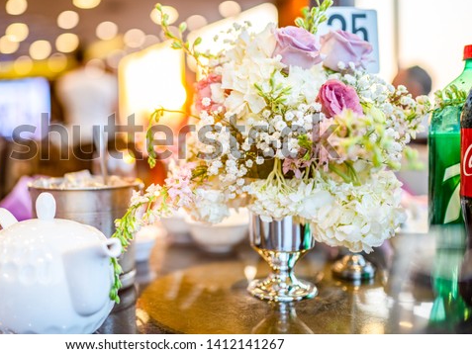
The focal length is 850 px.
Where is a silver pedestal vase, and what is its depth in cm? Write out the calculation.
Location: (281, 258)
Edges: (276, 221), (286, 301)
Apparent size = √((286 − 276)² + (301 − 221)²) = 81 px
Actual size ≈ 11.3 cm
Distance = focal length × actual size ÷ apparent size = 850 × 11.3 ÷ 81 = 118.6 cm
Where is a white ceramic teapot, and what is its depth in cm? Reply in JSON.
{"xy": [44, 273], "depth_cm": 95.2}
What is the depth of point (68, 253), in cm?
95.3
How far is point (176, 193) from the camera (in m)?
1.071
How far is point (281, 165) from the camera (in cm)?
110.8
